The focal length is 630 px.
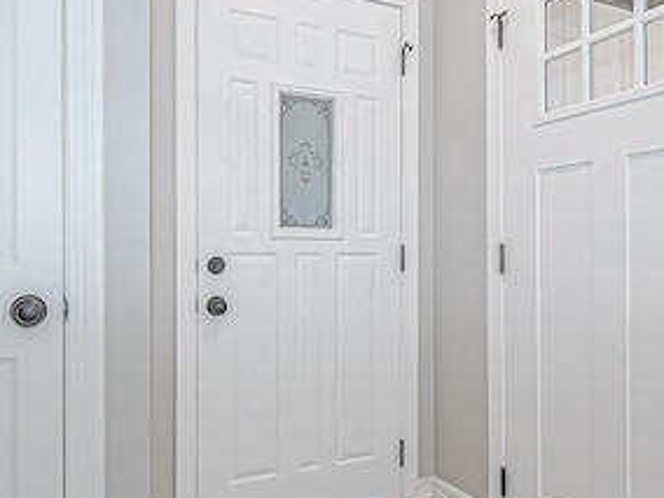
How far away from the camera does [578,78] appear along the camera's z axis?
6.25ft

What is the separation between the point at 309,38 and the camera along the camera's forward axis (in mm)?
2384

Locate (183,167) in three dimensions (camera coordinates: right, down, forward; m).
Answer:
(-0.50, -0.28, 2.21)

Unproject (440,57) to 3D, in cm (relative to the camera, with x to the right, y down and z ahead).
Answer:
(45, -79, 255)

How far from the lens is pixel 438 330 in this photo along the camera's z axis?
261 cm

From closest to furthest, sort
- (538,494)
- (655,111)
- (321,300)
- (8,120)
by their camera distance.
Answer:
1. (8,120)
2. (655,111)
3. (538,494)
4. (321,300)

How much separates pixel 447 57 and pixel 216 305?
1.32 metres

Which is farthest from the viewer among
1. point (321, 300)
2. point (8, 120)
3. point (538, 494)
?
point (321, 300)

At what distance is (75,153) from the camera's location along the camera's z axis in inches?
53.5

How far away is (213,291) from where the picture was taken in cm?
227

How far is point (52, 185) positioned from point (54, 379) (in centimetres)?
39

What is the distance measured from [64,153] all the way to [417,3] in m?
1.71

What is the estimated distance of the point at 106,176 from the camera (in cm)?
139

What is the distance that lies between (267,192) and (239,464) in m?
0.97

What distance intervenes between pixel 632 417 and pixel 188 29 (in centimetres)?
187

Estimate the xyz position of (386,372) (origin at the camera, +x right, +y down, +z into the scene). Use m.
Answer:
(0.23, 0.49, 2.55)

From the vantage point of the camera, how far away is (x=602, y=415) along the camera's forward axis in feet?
5.94

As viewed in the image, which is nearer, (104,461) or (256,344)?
(104,461)

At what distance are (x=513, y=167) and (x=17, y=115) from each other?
1.51m

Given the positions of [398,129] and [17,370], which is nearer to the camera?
[17,370]

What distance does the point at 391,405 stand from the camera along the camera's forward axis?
2555 mm

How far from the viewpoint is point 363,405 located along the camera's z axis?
2.50m
